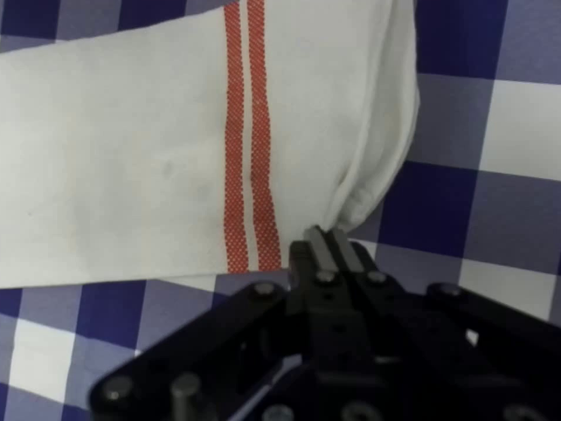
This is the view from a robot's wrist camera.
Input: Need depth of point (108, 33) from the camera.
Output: 24.8cm
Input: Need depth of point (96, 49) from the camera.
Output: 24.4cm
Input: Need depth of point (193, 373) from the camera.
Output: 8.9cm
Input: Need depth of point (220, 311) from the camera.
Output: 11.0cm
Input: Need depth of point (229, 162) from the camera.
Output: 23.5cm
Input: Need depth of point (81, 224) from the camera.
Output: 25.0cm
